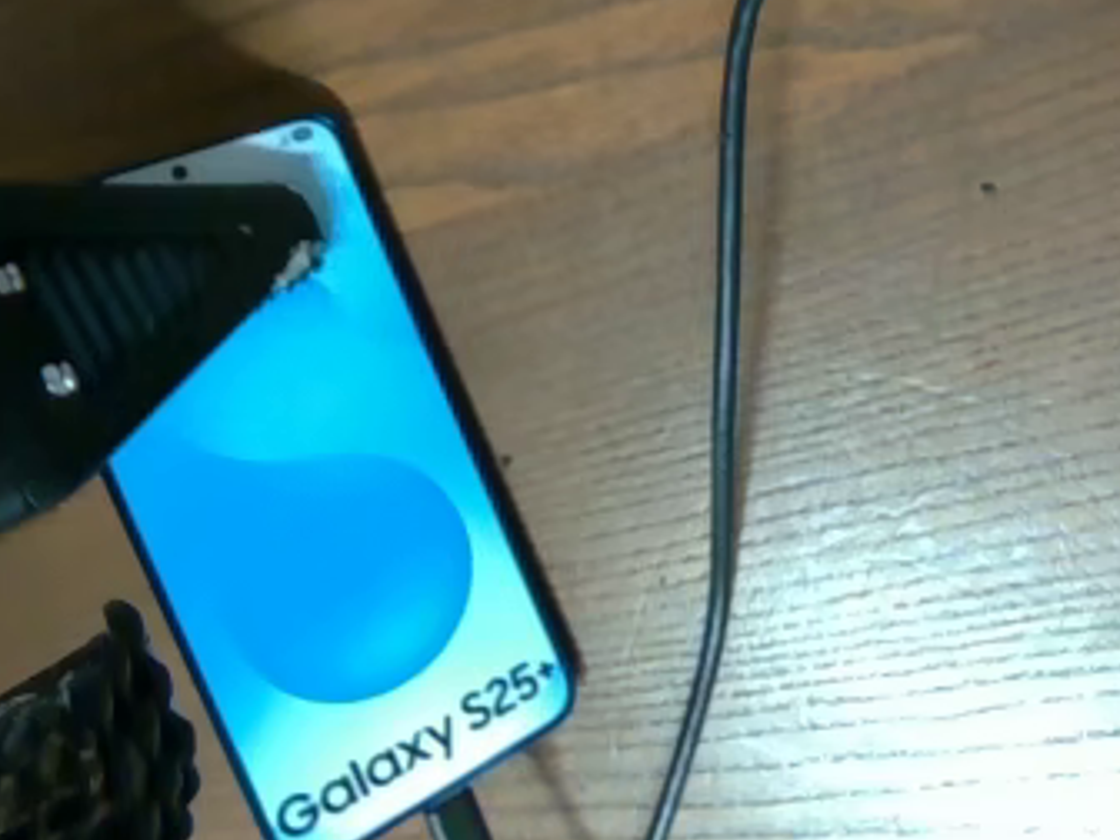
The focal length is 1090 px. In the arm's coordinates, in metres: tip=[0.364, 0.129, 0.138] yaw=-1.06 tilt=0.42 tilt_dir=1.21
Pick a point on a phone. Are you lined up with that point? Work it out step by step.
Phone: pixel (305, 478)
Going straight down, the gripper lands at: (867, 394)
Error right in the picture ~ -0.130 m
Error up in the picture ~ -0.025 m
Picture right, in the arm's axes = (cos(yaw), sin(yaw)) = (cos(-1.06), sin(-1.06)) = (0.489, -0.872)
Picture up, in the arm's axes = (-sin(yaw), cos(yaw)) = (0.872, 0.489)
Move = error right * picture right + error up * picture up = -0.130 * (0.489, -0.872) + (-0.025) * (0.872, 0.489) = (-0.085, 0.101) m
Goal = tip + move = (0.364, 0.129) + (-0.085, 0.101) = (0.279, 0.230) m
Distance to move = sqrt((-0.085)**2 + 0.101**2) = 0.132 m
Lined up (within 0.02 m)? 0.132 >= 0.02, so no
